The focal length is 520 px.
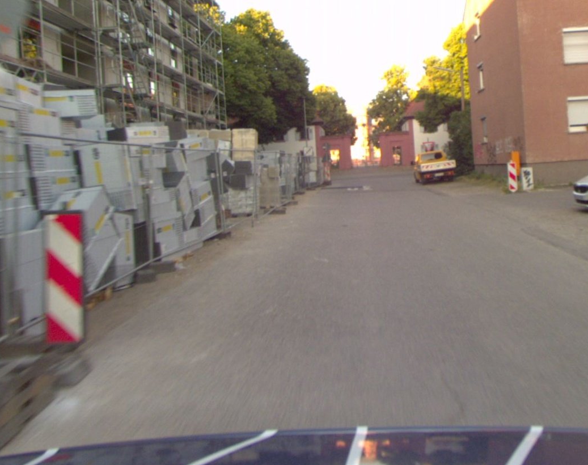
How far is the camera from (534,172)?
19.3 meters

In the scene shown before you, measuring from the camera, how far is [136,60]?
23.1 meters

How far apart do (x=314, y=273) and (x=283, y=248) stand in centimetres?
253

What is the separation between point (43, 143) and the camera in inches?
279

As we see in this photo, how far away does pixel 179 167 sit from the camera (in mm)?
9923

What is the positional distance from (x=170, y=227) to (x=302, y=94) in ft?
148

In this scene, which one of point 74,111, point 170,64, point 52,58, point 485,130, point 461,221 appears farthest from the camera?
point 170,64

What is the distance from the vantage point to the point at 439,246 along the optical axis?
962 cm

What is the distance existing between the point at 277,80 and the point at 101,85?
3262 cm

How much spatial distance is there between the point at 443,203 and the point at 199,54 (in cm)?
1957

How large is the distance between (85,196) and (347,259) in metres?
4.12

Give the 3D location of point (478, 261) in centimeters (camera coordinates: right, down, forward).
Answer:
(299, 46, 802)

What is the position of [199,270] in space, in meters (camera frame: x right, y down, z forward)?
(-1.47, 0.60, 8.97)

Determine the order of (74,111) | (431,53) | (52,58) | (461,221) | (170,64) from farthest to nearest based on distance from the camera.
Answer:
(431,53), (170,64), (52,58), (461,221), (74,111)

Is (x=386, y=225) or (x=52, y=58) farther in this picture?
(x=52, y=58)

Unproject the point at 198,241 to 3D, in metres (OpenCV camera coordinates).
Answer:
(-1.76, 0.14, 10.51)

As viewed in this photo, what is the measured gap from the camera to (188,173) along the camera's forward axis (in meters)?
10.5

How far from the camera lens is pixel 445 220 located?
44.0 ft

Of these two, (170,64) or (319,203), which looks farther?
(170,64)

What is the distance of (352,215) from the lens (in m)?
15.6

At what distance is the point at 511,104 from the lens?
67.2ft

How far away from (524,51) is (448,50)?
123ft

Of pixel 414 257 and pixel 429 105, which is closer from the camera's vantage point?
pixel 414 257
